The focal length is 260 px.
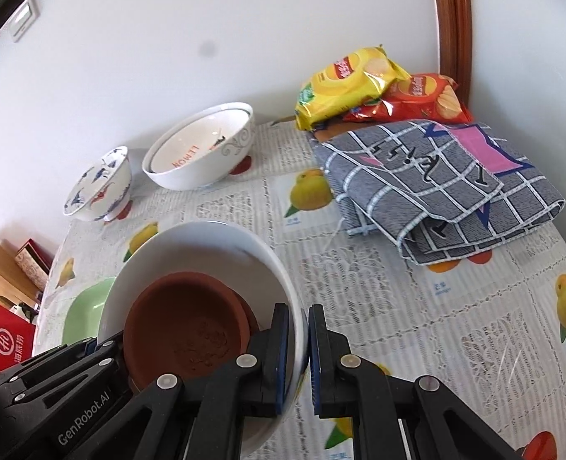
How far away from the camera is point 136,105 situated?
409 millimetres

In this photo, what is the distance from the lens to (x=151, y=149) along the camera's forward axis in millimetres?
396

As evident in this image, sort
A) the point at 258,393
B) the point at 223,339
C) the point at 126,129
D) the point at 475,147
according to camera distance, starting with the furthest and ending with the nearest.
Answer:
1. the point at 126,129
2. the point at 475,147
3. the point at 223,339
4. the point at 258,393

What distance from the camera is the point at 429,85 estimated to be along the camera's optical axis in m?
0.300

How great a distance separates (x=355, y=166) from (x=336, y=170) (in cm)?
2.5

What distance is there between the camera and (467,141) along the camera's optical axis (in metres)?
0.243

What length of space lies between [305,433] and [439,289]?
0.558 feet

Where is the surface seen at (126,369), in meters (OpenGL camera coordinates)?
(-0.082, -0.069, -0.098)

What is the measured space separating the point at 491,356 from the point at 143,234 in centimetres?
44.6

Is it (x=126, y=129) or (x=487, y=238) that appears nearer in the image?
(x=487, y=238)

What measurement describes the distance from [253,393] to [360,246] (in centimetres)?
20.4

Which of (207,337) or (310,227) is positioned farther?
(310,227)

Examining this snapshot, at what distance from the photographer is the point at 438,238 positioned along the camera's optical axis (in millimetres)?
203

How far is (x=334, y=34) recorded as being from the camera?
0.369 metres

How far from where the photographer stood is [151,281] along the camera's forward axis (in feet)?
0.461

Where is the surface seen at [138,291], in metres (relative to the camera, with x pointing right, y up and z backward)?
(-0.089, -0.036, -0.136)

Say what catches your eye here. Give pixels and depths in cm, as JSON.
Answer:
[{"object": "folded grey checked cloth", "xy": [438, 184], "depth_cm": 23.3}, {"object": "white bowl", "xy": [206, 250], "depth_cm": 14.0}]

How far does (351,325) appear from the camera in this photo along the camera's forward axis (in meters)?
0.201
